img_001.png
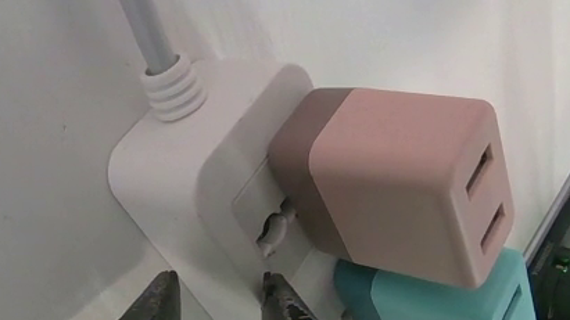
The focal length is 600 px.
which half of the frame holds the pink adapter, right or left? Right
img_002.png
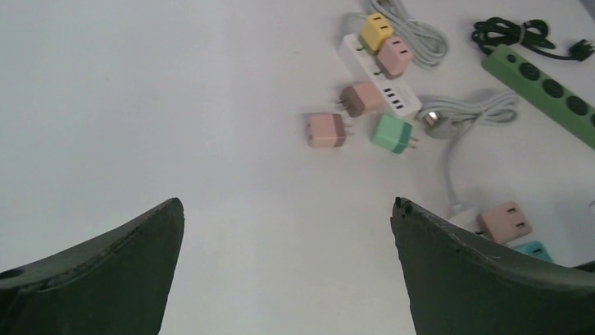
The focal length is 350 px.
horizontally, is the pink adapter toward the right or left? Right
